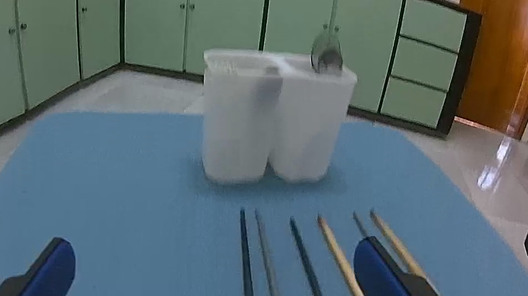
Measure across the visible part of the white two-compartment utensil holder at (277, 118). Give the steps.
Physical size ≈ 14.8 cm
Edge pixels: (202, 116), (344, 119)
Size in pixels = √((344 - 202)² + (119 - 116)²) = 142 px
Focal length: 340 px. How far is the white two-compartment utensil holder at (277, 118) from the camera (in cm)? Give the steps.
Distance from the camera = focal length × physical size / size in pixels = 340 × 14.8 / 142 = 35.4 cm
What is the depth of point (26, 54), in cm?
139.5
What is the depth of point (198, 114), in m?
0.499
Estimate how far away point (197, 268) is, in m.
0.257
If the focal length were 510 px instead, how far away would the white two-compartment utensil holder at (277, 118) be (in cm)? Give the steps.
Distance from the camera = focal length × physical size / size in pixels = 510 × 14.8 / 142 = 53.2 cm
